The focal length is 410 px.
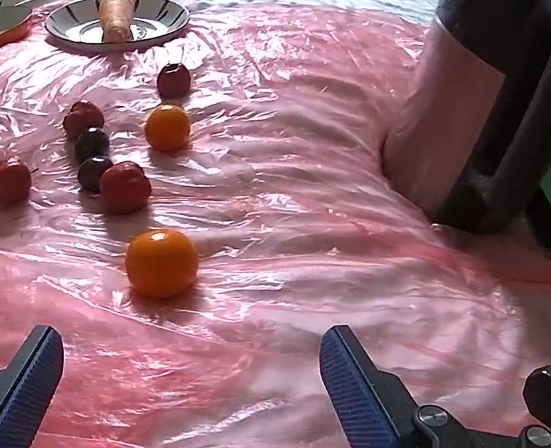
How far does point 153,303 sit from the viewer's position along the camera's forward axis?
0.700ft

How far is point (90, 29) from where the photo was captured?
472 mm

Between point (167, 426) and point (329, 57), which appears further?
point (329, 57)

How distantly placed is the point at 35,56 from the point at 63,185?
21.3 cm

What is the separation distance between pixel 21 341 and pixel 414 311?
218mm

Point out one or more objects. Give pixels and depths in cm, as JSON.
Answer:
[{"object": "pink sheet", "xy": [253, 186], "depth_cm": 29.0}]

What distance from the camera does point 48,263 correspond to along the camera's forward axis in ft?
0.697

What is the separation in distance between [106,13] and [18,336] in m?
0.405

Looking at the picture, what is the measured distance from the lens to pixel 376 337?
0.214 metres

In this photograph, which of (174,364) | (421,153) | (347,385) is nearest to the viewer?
(347,385)

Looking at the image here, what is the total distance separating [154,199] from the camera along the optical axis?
0.271m

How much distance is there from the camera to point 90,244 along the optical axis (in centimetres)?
23.2

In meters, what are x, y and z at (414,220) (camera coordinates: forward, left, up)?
(0.314, -0.111, 0.002)

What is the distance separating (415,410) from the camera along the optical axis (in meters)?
0.081

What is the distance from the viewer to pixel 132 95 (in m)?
0.348

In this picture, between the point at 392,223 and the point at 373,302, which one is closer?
the point at 373,302

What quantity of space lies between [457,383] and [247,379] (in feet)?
0.381

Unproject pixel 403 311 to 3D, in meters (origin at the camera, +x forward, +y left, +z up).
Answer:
(0.232, -0.077, -0.050)
